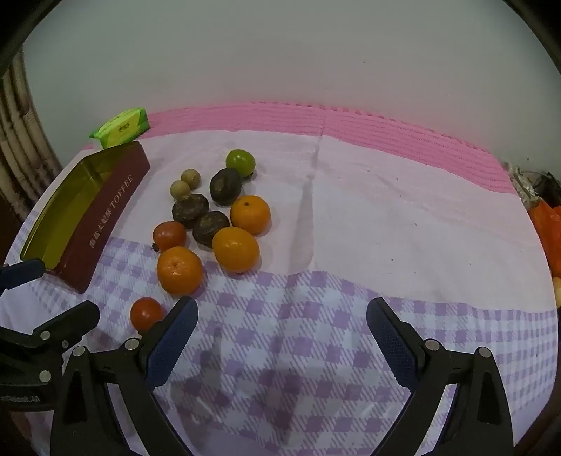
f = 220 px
closer one? the point at (x=335, y=248) / the point at (x=437, y=103)
Use a full sentence.
In the comparison between the point at (x=335, y=248) and the point at (x=437, y=103), the closer to the camera is the point at (x=335, y=248).

Is the point at (x=126, y=210) nearer than 20 inches to the camera or not? Yes or no?
yes

The point at (x=199, y=289) further away than the point at (x=263, y=417)? Yes or no?
yes

Looking at this photo, what's the depth of the point at (x=304, y=325) in inches? Use a full sentence.
The camera sees the point at (x=304, y=325) at a depth of 5.4 inches.

